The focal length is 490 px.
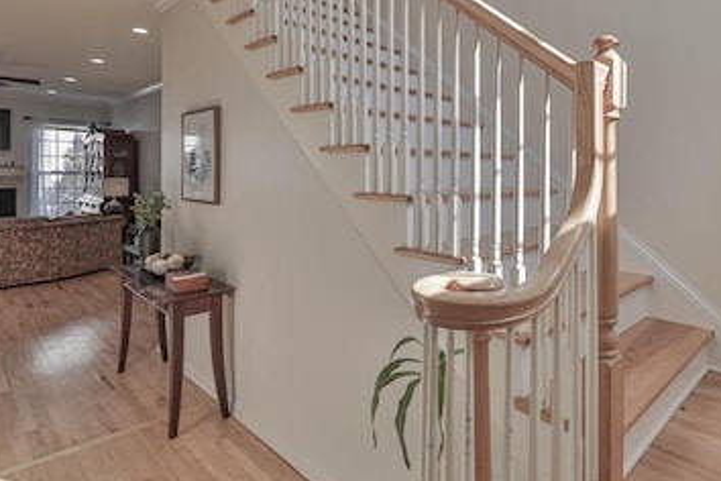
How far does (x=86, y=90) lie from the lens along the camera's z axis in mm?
8133

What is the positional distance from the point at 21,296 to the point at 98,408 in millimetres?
3367

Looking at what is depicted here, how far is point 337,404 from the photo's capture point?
2.24 meters

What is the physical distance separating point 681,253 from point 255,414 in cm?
229

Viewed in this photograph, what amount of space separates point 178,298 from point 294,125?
46.6 inches

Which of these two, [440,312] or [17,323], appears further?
[17,323]

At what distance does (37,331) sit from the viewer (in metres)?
4.80

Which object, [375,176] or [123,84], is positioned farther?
[123,84]

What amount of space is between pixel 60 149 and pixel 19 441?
7706 mm

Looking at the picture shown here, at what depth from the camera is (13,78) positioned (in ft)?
23.3

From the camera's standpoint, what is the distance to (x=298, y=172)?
2.40 metres

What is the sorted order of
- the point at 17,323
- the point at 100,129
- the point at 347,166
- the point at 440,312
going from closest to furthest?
the point at 440,312 → the point at 347,166 → the point at 17,323 → the point at 100,129

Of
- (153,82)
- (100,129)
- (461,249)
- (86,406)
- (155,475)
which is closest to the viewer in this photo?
(461,249)

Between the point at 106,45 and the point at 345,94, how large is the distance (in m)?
3.89

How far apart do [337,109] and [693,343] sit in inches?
66.9

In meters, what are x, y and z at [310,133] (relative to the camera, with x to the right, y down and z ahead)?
(-0.19, -0.48, 2.19)

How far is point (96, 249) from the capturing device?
6972mm

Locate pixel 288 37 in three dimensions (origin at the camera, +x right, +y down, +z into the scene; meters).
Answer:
(-0.31, -0.96, 2.32)

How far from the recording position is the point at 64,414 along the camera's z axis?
3.25 m

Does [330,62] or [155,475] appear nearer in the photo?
[330,62]

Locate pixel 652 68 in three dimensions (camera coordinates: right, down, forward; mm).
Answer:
(1305, -767, 1863)

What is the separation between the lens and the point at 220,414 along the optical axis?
3.11 meters

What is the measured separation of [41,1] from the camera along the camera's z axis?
153 inches
